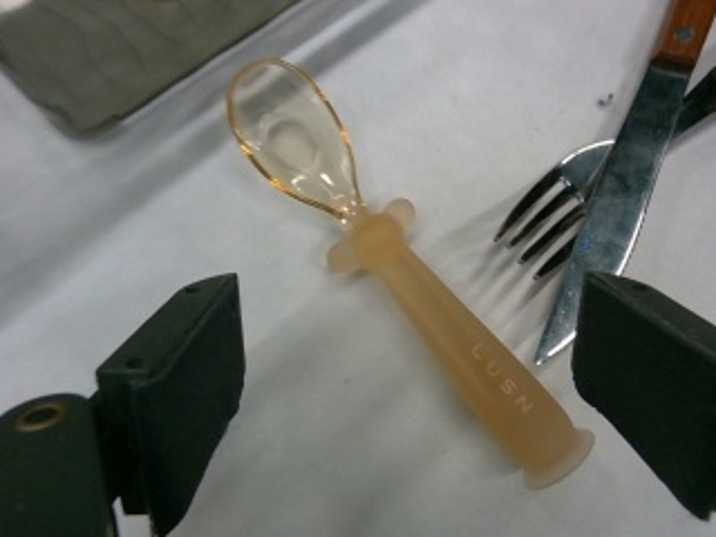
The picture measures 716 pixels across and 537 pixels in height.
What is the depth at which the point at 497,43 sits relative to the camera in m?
0.16

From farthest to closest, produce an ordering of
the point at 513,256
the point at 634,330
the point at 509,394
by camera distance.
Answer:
the point at 513,256 > the point at 509,394 > the point at 634,330

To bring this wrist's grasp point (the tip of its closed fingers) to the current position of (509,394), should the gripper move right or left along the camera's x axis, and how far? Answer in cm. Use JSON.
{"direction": "right", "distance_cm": 2.5}

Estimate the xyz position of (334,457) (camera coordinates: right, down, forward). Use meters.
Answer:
(-0.006, 0.048, 0.124)

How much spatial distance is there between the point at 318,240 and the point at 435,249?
33 mm

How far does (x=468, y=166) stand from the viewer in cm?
14.7

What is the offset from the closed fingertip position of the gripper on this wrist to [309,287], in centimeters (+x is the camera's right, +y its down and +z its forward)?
(-2.6, -0.2, 2.1)

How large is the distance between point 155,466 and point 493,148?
4.95 inches

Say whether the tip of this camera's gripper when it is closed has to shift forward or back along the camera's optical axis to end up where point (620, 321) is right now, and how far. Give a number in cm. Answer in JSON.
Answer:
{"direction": "back", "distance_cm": 3.1}

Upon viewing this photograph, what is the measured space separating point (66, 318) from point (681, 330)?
0.444ft

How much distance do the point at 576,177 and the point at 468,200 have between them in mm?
35

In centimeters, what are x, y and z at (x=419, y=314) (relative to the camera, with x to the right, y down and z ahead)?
(1.6, 1.2, 12.5)

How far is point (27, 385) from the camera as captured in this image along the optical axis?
122mm

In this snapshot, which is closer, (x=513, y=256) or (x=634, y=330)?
(x=634, y=330)

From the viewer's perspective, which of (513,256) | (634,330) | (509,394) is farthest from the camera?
(513,256)

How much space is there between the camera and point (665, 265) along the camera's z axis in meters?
0.14

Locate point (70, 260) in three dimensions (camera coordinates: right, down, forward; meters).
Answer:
(-0.076, -0.002, 0.130)

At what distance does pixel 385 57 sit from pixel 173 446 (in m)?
0.13

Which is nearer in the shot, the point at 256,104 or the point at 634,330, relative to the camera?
the point at 634,330

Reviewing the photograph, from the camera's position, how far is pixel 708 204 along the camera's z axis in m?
0.15

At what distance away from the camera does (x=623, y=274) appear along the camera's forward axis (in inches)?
5.64

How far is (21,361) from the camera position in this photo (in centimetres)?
12.3

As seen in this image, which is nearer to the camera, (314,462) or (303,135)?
(314,462)

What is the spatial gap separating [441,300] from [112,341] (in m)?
0.09

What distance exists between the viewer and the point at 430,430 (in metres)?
0.13

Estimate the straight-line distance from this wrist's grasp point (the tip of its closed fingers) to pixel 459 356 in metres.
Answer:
0.02

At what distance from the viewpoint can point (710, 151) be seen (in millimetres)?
157
